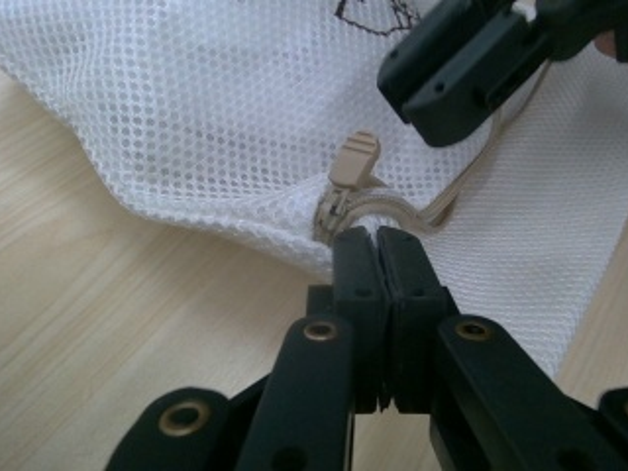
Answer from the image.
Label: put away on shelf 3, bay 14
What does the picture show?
Black gripper jaws are at the zipper end of a white mesh bag with a beige zipper pull, with another black gripper at the upper right.
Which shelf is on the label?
Shelf 3
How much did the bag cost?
Can't tell from the photo
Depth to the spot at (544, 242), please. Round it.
Roughly 7 inches
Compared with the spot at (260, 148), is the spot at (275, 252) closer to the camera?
Yes
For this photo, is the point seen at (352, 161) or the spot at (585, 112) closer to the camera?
The point seen at (352, 161)
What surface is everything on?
A light wood-grain surface
